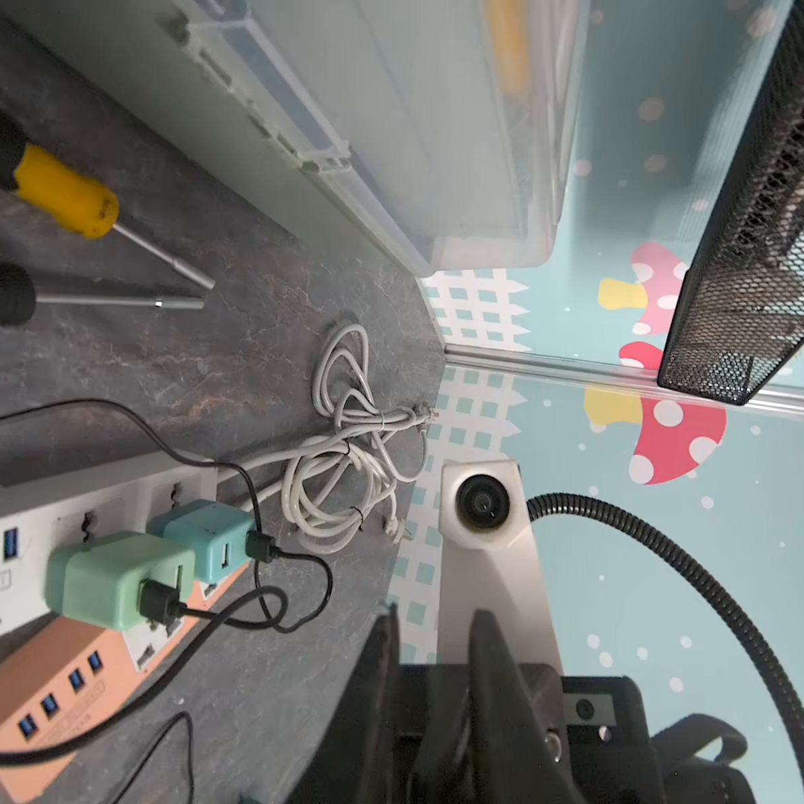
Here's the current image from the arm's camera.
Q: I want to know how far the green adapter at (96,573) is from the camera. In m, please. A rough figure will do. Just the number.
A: 0.19
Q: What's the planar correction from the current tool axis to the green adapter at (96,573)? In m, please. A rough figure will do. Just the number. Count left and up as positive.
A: (0.14, -0.06)
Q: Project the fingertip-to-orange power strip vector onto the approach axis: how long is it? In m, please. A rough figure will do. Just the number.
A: 0.07
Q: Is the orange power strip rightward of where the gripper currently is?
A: No
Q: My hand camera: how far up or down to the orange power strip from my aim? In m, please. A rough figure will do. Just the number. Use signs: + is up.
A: -0.12
